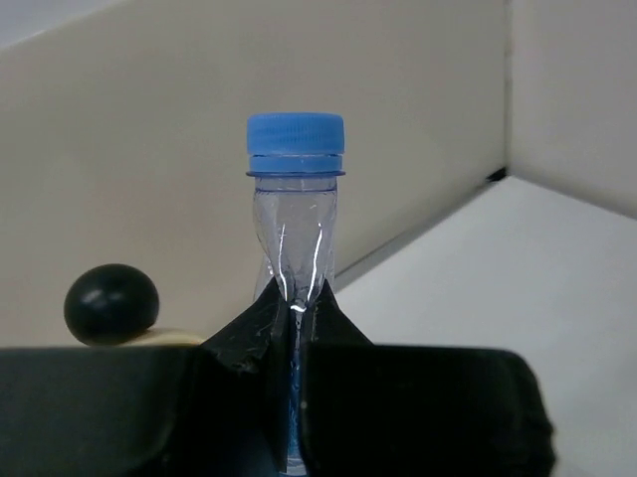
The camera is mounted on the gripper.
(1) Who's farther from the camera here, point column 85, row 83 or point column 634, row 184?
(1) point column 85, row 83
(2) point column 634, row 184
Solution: (2) point column 634, row 184
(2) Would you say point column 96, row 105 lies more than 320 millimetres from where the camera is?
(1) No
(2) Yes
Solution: (2) Yes
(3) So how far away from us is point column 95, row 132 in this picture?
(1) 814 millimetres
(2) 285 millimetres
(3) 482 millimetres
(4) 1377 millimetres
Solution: (3) 482 millimetres
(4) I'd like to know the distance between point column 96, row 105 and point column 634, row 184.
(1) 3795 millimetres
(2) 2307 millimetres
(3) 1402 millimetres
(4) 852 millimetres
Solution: (4) 852 millimetres
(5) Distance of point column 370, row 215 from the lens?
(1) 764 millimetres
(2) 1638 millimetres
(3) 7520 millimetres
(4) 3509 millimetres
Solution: (1) 764 millimetres
